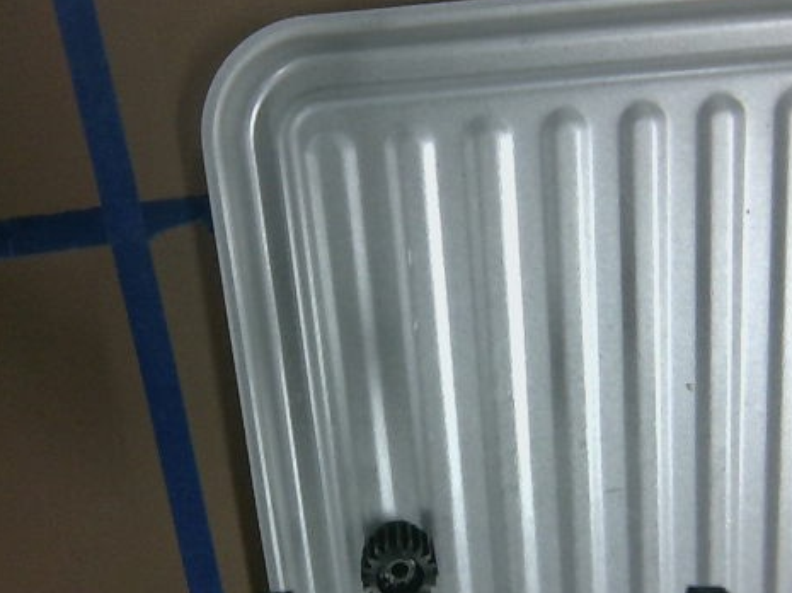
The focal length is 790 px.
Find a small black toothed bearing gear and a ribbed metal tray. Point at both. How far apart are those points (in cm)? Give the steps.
Small black toothed bearing gear: pixel (397, 556), depth ~ 22.1 cm
Ribbed metal tray: pixel (579, 259), depth ~ 21.2 cm
Gap in the image plane ~ 9.5 cm
Depth gap = 22.1 - 21.2 = 0.9 cm
Straight-line distance = sqrt(gap in the image plane**2 + depth gap**2) = sqrt(9.5**2 + 0.9**2) = 9.5 cm
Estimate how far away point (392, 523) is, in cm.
22.9
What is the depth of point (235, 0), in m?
0.195
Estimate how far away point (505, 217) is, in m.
0.209
